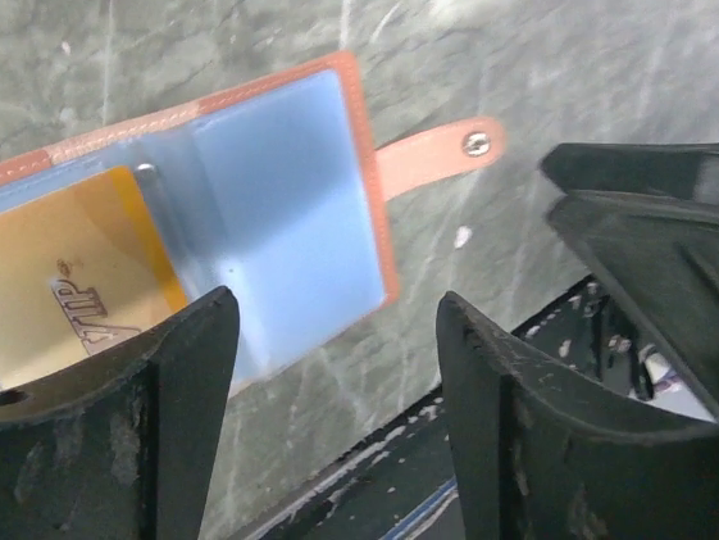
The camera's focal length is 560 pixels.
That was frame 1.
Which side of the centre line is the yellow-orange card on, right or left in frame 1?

left

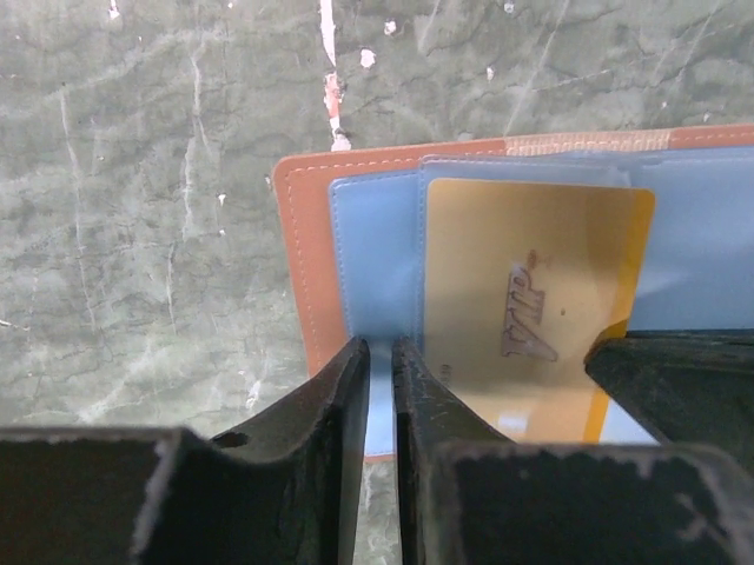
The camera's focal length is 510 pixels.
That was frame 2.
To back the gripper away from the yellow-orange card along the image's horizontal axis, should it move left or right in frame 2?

left

